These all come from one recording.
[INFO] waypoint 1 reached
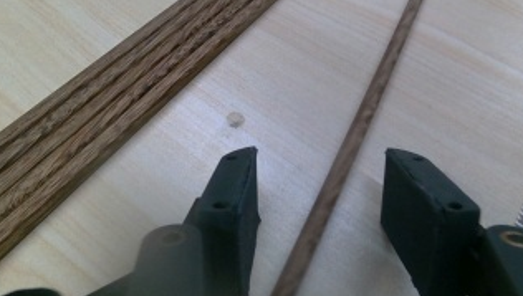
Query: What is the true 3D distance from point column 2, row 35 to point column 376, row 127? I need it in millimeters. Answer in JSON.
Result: {"result_mm": 152}
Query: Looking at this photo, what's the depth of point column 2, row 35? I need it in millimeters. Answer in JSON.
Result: {"result_mm": 154}
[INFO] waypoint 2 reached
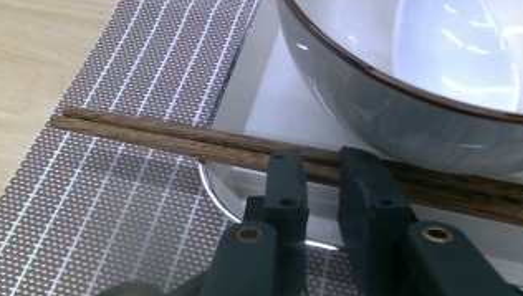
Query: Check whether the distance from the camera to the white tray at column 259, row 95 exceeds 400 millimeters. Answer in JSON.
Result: {"result": false}
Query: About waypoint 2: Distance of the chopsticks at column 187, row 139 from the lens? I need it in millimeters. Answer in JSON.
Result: {"result_mm": 132}
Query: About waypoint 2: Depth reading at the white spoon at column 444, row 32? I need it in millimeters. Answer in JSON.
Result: {"result_mm": 119}
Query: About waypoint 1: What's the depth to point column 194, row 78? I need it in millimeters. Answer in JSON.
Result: {"result_mm": 137}
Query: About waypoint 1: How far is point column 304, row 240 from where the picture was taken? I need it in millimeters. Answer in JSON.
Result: {"result_mm": 106}
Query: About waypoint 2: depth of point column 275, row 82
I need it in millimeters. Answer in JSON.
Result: {"result_mm": 156}
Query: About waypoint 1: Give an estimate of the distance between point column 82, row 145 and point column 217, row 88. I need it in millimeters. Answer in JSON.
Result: {"result_mm": 49}
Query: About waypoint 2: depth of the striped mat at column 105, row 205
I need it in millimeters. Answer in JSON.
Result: {"result_mm": 139}
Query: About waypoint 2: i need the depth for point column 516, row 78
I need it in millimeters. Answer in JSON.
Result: {"result_mm": 115}
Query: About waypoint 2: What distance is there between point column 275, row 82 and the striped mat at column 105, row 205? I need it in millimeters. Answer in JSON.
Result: {"result_mm": 84}
